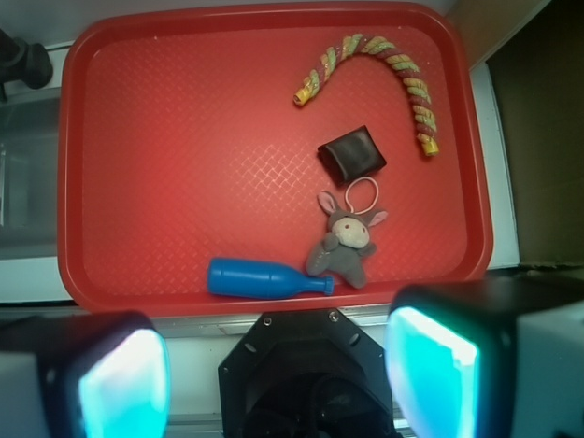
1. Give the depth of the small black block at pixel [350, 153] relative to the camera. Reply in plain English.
The distance from the camera to the small black block at pixel [350, 153] is 28.5 cm.
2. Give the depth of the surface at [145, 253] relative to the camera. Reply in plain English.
The distance from the camera to the surface at [145, 253] is 28.5 cm.
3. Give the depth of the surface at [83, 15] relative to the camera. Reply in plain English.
The distance from the camera to the surface at [83, 15] is 28.8 cm.
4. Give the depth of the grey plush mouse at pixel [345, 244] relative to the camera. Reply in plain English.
The distance from the camera to the grey plush mouse at pixel [345, 244] is 26.7 cm.
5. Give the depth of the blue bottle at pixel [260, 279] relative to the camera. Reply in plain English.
The distance from the camera to the blue bottle at pixel [260, 279] is 26.8 cm.
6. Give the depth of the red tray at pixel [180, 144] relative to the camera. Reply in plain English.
The distance from the camera to the red tray at pixel [180, 144] is 29.7 cm.
